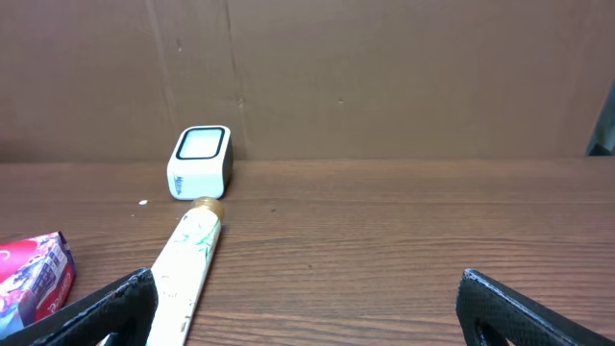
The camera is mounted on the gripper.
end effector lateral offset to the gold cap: 5.3 inches to the left
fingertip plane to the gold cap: 11.6 inches
